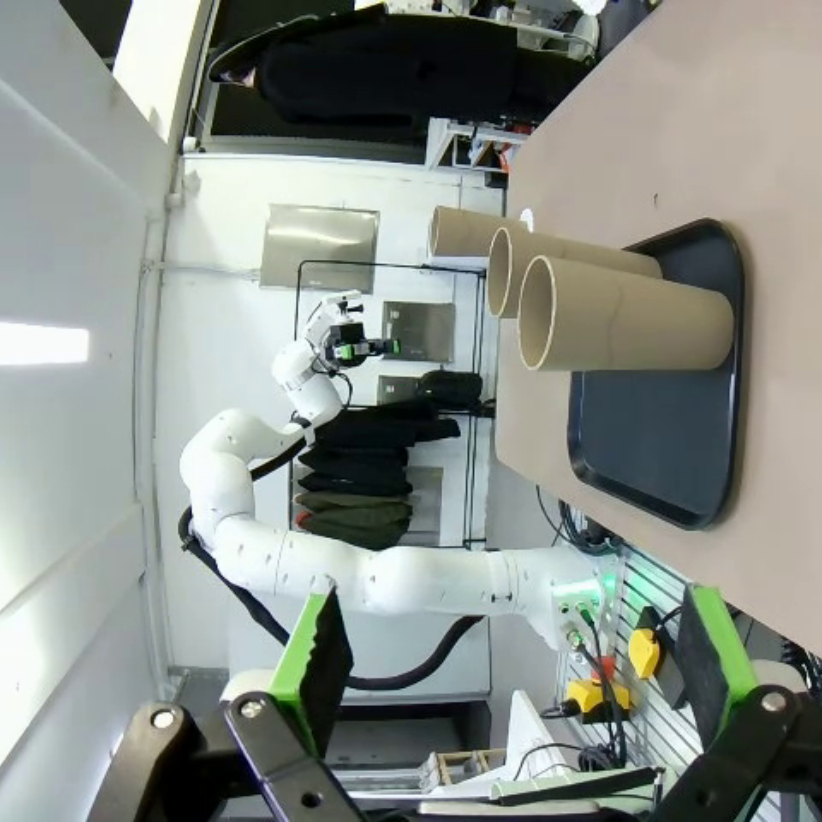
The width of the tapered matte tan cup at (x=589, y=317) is 70 millimeters.
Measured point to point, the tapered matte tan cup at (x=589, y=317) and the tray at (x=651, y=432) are 216 millimeters apart.
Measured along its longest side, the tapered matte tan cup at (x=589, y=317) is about 172 millimeters.
